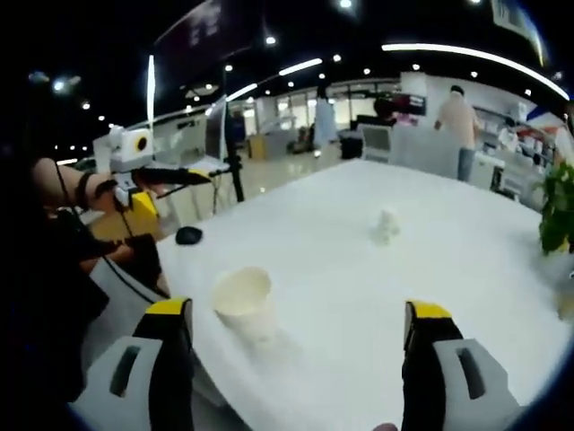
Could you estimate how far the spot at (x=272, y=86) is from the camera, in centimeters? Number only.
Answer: 489.6
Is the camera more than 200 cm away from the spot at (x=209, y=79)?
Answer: yes
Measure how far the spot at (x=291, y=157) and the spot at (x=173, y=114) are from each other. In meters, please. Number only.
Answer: 4.027
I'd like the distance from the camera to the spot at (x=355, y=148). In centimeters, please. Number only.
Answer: 415.6
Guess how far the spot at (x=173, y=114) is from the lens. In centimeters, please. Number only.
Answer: 429.2
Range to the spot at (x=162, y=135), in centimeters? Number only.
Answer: 433.8
